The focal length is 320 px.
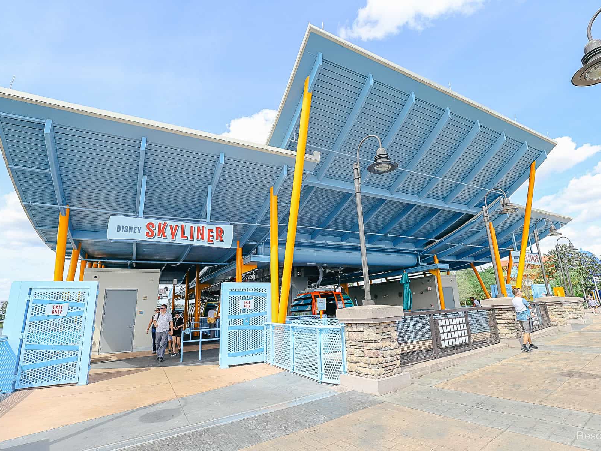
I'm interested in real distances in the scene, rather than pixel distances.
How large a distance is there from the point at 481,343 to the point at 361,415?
6621 millimetres

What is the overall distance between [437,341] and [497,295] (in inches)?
258

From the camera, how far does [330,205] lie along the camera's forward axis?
15.9 meters

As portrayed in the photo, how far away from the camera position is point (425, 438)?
373 centimetres

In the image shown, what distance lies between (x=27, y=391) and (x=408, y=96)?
1455cm

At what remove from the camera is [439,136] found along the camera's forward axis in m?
14.2

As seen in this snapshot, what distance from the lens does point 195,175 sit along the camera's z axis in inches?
430

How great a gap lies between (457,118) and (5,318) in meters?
16.5

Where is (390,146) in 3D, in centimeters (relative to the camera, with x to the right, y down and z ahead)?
(396, -348, 1379)

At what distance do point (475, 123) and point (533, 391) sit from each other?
40.0 feet

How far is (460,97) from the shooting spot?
1286 centimetres

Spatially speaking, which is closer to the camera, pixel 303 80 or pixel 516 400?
pixel 516 400

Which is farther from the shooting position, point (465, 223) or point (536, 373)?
point (465, 223)

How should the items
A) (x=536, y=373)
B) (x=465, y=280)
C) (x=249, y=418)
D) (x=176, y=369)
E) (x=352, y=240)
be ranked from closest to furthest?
(x=249, y=418) → (x=536, y=373) → (x=176, y=369) → (x=352, y=240) → (x=465, y=280)

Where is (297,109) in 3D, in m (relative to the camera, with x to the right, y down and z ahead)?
(-0.10, -4.39, 11.92)

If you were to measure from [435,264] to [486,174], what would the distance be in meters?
8.26

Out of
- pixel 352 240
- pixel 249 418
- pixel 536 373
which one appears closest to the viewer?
pixel 249 418

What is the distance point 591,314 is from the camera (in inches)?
914

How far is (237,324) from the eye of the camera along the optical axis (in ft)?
30.8

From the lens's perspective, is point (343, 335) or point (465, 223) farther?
point (465, 223)

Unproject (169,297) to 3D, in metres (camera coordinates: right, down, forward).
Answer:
(-22.98, 12.72, 56.07)

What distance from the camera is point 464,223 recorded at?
20.5 m

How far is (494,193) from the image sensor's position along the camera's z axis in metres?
18.5
